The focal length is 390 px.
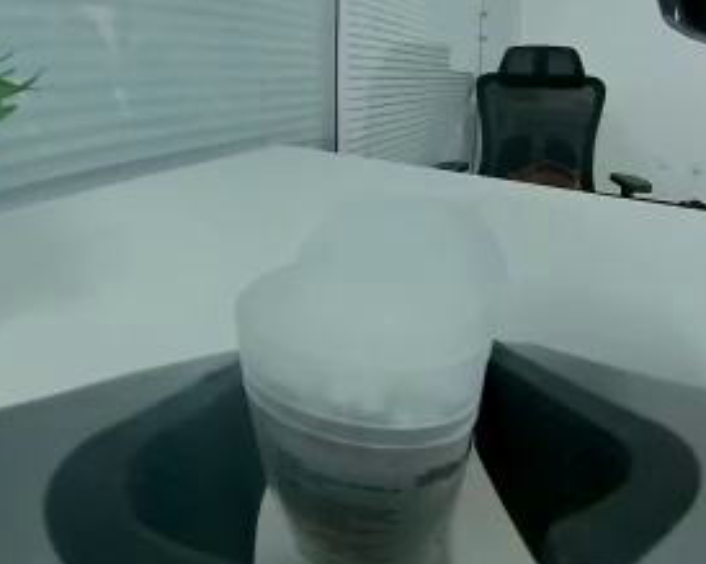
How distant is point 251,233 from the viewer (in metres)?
0.28

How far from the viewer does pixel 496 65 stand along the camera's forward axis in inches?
61.98

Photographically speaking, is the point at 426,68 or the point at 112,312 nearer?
the point at 112,312

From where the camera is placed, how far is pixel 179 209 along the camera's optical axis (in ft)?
1.05

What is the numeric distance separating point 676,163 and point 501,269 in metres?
2.80

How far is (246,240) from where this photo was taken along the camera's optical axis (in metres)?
0.27

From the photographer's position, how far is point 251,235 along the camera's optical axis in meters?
0.28

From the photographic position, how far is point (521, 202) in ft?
1.13

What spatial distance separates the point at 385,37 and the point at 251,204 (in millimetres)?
606

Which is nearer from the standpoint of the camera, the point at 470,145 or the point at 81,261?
the point at 81,261

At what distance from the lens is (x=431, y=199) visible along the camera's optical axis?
13.73 inches

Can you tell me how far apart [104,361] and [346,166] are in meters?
0.35

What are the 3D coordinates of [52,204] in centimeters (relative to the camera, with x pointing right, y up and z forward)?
(-28.3, 5.5, 31.9)

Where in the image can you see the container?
[364, 400]

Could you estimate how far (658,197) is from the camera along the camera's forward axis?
217.9 centimetres

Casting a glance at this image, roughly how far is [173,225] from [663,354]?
31.9cm

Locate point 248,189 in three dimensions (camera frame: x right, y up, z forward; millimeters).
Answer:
(-104, 88, 374)

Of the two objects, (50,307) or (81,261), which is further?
(81,261)
